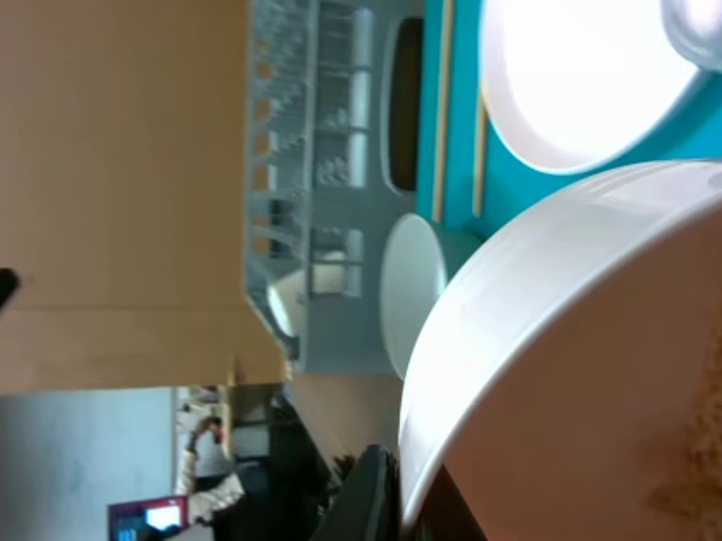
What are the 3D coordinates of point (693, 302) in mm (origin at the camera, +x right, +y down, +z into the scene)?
(76, 7, 122)

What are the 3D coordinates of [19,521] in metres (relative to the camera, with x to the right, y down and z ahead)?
(-2.276, 1.678, 3.866)

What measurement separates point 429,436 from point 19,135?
1041mm

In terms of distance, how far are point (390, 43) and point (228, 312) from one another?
691mm

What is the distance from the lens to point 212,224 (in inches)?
40.64

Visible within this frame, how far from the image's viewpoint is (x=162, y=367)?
1025mm

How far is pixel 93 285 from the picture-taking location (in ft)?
3.21

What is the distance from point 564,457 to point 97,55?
1.03 meters

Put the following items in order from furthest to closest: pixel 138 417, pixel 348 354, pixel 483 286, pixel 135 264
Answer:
pixel 138 417 → pixel 135 264 → pixel 348 354 → pixel 483 286

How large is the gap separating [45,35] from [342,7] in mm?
685

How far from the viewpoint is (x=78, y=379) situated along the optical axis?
982 mm

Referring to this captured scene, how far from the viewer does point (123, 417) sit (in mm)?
3748

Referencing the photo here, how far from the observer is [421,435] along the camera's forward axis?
0.08m

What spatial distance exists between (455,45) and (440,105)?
4.8 cm

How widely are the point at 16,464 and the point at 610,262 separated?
4.59 m

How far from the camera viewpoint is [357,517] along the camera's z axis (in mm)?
68

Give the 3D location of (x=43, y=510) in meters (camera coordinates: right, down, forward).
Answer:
(-2.143, 1.631, 3.908)

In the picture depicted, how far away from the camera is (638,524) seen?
0.13 meters

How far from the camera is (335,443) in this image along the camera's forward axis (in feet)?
2.57

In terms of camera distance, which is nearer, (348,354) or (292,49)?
(348,354)

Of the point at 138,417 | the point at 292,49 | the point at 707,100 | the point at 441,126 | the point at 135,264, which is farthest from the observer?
the point at 138,417

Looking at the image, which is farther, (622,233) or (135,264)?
(135,264)
